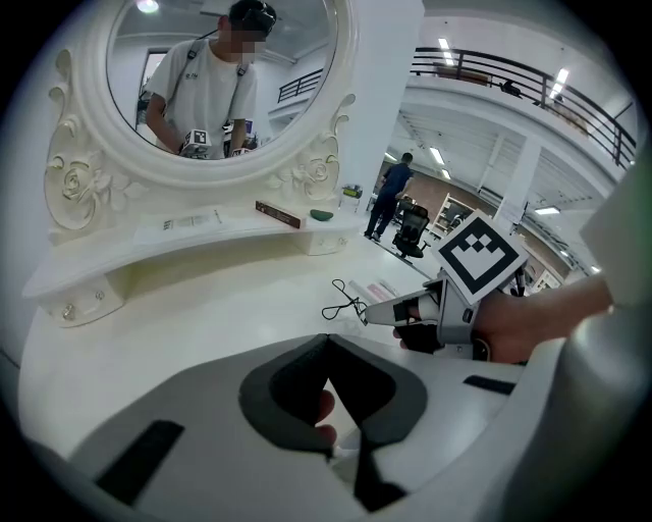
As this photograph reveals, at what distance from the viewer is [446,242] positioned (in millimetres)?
120

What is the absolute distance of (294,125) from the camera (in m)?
0.274

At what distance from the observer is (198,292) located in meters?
0.209

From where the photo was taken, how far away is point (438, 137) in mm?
2530

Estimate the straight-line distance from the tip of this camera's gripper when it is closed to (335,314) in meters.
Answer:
0.148

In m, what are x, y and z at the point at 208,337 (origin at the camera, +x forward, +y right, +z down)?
(0.161, -0.155, 0.102)

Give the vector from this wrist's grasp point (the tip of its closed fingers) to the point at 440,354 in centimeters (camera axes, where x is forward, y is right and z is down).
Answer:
(0.6, 10.5, 3.9)

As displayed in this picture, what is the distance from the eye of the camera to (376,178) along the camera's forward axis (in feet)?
2.066

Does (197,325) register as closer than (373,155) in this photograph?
Yes

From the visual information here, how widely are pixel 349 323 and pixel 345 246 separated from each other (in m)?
0.250

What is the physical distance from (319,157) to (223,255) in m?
0.328

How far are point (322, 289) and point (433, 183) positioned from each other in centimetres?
577.9

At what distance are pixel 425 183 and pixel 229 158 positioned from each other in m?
5.786

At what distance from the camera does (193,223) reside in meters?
0.198

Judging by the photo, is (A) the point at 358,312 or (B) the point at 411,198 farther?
(B) the point at 411,198

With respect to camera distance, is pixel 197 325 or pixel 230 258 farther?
pixel 230 258

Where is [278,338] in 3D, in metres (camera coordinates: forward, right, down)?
(0.192, -0.065, 0.108)

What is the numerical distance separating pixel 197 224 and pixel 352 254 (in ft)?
1.234

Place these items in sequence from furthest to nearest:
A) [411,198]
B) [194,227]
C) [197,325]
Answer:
1. [411,198]
2. [194,227]
3. [197,325]

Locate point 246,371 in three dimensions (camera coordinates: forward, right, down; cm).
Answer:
(5.7, -3.7, 5.1)

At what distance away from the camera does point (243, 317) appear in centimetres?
20.3

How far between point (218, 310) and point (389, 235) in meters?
3.922

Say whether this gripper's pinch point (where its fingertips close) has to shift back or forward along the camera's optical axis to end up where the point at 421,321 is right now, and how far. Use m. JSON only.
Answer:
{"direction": "forward", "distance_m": 0.027}

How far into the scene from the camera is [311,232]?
34.6cm

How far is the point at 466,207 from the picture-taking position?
12.205 feet

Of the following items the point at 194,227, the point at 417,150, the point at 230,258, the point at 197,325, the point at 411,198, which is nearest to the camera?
the point at 197,325

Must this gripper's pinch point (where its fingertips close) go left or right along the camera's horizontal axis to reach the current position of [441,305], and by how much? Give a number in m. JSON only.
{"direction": "right", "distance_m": 0.089}
